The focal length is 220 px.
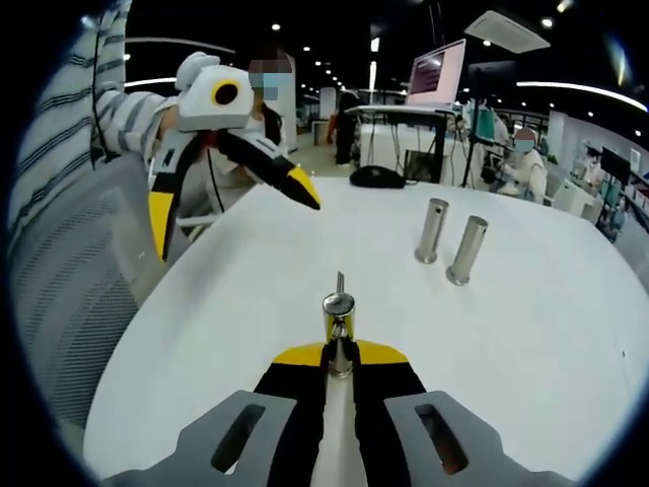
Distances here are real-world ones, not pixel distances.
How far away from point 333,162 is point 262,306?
365.3 centimetres

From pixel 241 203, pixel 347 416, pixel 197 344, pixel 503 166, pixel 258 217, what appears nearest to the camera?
pixel 347 416

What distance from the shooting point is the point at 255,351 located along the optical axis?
0.430ft

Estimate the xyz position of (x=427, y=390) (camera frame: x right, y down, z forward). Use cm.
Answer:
(5.8, 9.0, 10.5)

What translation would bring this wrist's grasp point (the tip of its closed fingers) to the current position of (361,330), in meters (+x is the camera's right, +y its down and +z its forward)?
(0.015, -0.002, 0.023)

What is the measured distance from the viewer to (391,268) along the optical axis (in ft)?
0.672

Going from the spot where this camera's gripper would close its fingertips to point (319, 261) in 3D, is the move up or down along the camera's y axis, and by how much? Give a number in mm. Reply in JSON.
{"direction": "up", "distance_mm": 48}

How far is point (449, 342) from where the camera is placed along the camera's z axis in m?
0.133

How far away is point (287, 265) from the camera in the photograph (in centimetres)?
21.0

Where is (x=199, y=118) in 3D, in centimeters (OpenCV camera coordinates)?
(-12.4, -11.8, 14.0)

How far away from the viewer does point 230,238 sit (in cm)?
25.2

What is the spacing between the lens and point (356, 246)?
237 millimetres

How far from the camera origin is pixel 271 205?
1.097ft

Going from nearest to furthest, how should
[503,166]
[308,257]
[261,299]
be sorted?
[261,299] → [308,257] → [503,166]

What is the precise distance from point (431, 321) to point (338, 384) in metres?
0.087

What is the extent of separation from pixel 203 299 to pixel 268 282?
0.066m

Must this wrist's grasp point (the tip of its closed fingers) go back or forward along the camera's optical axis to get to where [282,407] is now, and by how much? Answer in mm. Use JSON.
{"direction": "back", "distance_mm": 75}

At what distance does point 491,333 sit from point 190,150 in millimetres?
309

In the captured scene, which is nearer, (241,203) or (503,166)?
(241,203)

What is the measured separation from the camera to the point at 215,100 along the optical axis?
0.444ft

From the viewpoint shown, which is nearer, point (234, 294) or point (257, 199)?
point (234, 294)

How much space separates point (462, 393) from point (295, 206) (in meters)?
0.315

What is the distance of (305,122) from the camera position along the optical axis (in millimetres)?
4690

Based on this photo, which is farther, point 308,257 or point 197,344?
point 308,257

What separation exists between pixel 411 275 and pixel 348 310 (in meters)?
0.124

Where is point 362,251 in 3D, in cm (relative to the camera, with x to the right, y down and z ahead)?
(2.9, 0.4, 23.0)

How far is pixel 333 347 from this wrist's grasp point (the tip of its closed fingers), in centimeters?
2.1
